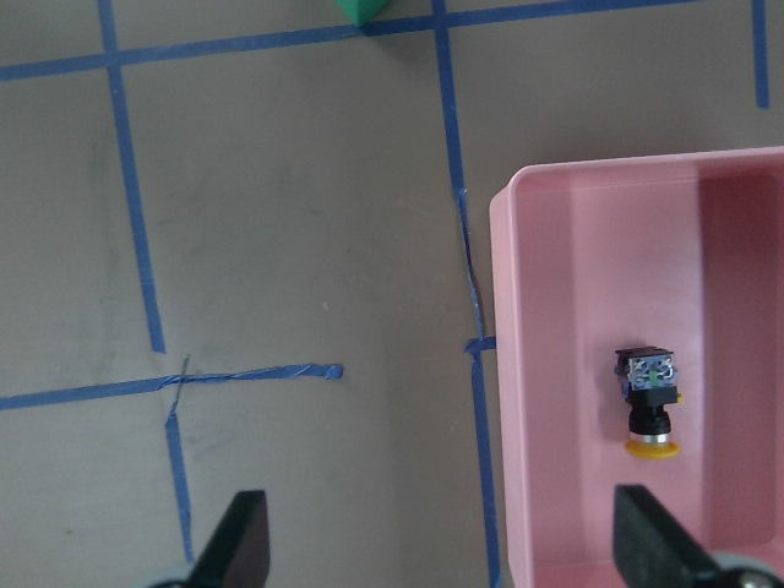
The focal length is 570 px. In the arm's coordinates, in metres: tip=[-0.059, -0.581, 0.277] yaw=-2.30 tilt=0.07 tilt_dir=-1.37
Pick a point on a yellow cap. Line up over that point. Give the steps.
Yellow cap: at (641, 450)
Spot straight below the gripper: (399, 354)
Offset right in the picture ≈ 0.174 m
Offset up in the picture ≈ -0.071 m
Picture right, in the arm's axes = (cos(yaw), sin(yaw)) = (cos(-2.30), sin(-2.30)) = (-0.666, -0.746)
Picture up, in the arm's axes = (-sin(yaw), cos(yaw)) = (0.746, -0.666)
Move = offset right × picture right + offset up × picture up = 0.174 × (-0.666, -0.746) + (-0.071) × (0.746, -0.666) = (-0.169, -0.083) m
Target = tip + move = (-0.059, -0.581) + (-0.169, -0.083) = (-0.228, -0.664) m
Length of the move = √((-0.169)² + (-0.083)²) = 0.188 m
Lined up already (within 0.02 m)? 0.188 ≥ 0.02, so no
